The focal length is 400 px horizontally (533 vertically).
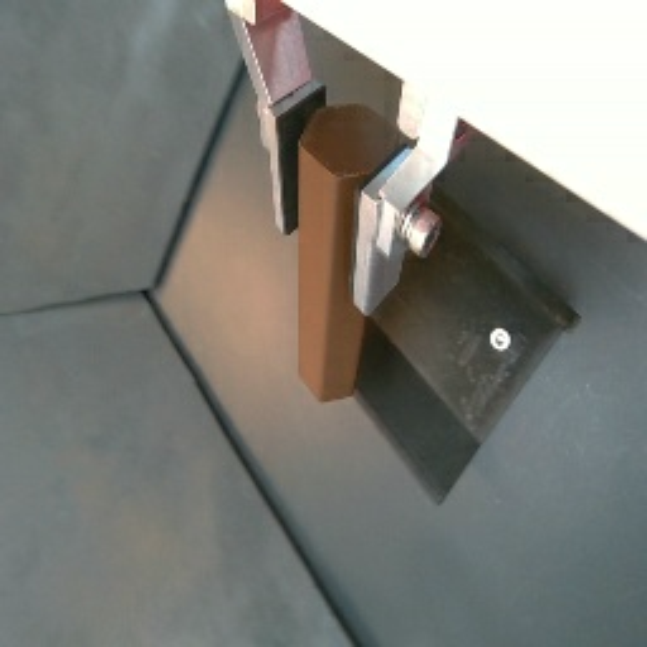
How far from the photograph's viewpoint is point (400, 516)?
275mm

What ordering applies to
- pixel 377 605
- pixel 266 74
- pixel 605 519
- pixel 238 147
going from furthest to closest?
1. pixel 238 147
2. pixel 377 605
3. pixel 605 519
4. pixel 266 74

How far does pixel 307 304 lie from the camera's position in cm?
16.4

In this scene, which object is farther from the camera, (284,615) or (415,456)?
(284,615)

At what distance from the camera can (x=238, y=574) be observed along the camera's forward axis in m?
0.303

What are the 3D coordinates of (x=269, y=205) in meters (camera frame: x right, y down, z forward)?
(-0.039, -0.073, 0.328)

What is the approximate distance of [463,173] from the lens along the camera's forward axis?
0.815ft

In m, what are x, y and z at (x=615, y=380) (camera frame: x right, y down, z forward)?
(0.161, 0.023, 0.210)

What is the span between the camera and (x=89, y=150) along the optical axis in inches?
13.69

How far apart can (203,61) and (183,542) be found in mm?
296

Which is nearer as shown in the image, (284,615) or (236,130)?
(284,615)

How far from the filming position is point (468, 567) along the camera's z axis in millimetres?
252

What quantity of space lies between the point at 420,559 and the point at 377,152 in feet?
0.730

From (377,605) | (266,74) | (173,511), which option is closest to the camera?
(266,74)

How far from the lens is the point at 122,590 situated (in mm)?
298

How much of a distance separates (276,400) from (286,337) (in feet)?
0.136

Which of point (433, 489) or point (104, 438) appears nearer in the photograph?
point (433, 489)

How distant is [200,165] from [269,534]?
0.253 metres

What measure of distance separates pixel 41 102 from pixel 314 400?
298mm

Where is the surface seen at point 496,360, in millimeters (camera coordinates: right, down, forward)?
(108, 16, 235)

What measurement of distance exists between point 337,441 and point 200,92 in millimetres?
248

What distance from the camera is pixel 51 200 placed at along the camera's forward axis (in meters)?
0.362

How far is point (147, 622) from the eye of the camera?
0.290m
